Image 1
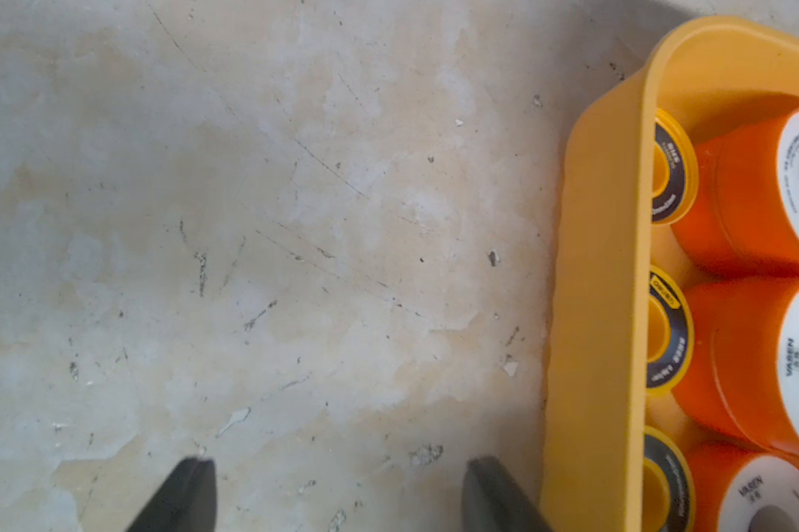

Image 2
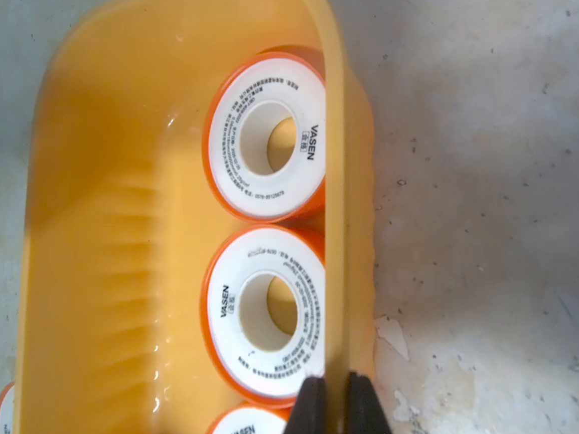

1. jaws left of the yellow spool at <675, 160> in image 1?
yes
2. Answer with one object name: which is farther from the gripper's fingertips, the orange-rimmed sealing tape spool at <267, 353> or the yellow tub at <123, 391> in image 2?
yellow tub
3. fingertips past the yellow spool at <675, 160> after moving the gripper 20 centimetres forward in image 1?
yes
